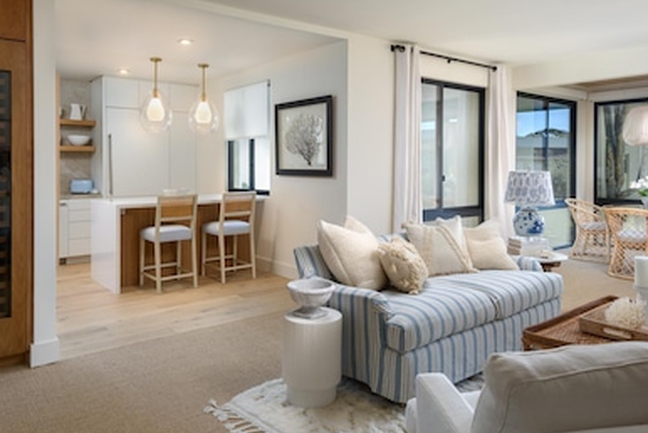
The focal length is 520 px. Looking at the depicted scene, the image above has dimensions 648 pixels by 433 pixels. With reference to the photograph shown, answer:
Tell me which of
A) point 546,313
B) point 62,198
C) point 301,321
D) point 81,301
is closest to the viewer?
point 301,321

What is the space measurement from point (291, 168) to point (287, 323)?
3.12 metres

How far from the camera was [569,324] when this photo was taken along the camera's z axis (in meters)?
2.76

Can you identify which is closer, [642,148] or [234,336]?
[234,336]

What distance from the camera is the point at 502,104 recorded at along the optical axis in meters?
6.32

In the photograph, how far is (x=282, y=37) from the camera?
4.75m

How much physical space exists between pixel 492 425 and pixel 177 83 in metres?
6.75

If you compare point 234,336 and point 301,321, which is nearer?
point 301,321

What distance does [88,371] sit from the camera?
3.22 m

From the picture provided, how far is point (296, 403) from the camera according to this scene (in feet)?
9.10

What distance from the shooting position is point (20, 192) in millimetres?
3152

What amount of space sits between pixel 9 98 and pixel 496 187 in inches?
206

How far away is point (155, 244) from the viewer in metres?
5.21

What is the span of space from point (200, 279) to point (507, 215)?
3.79 m

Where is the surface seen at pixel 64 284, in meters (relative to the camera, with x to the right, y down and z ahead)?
(-2.76, 0.71, 5.48)

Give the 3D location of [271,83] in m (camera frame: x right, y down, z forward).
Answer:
(-0.63, -1.58, 5.92)

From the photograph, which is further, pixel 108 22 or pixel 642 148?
pixel 642 148

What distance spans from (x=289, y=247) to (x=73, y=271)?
105 inches

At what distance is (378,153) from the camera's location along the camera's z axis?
204 inches

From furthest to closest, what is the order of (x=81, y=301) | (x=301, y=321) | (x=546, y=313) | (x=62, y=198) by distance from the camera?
(x=62, y=198), (x=81, y=301), (x=546, y=313), (x=301, y=321)

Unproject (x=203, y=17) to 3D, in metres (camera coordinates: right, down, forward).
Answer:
(-0.98, -1.63, 4.05)

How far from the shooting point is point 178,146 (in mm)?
7315

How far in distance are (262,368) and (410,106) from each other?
311 cm
